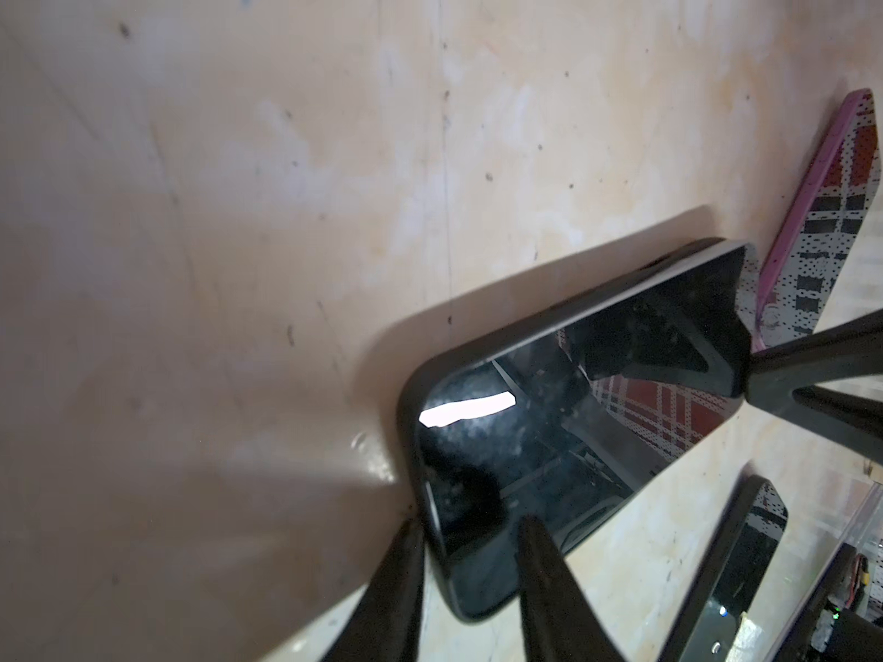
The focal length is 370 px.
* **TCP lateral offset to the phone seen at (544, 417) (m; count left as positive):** -0.02
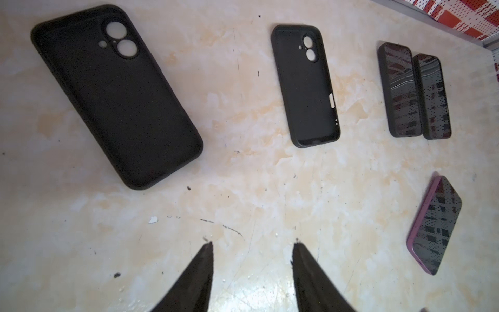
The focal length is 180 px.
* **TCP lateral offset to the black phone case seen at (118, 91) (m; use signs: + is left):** 0.12
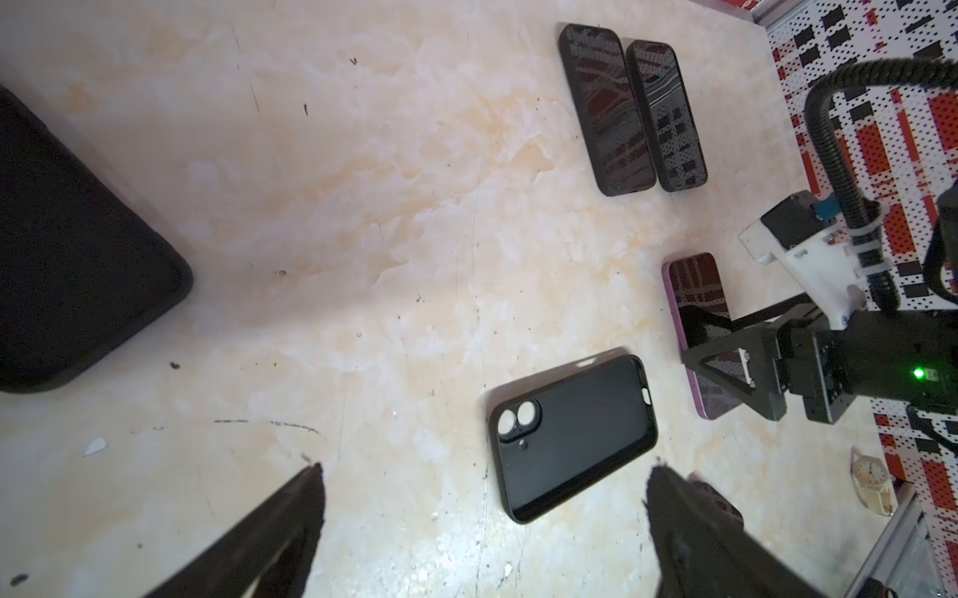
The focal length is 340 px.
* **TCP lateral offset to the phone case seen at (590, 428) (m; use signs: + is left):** -0.08
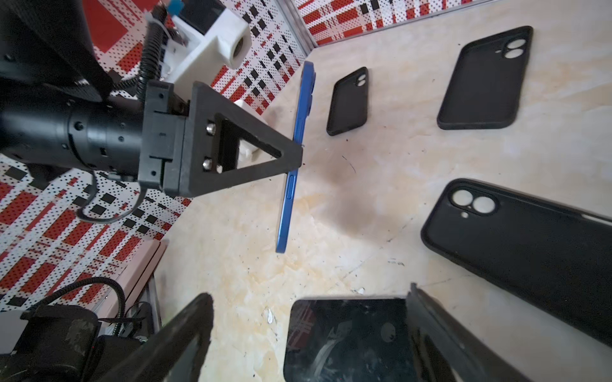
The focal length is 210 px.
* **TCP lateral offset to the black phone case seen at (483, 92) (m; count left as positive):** -0.21
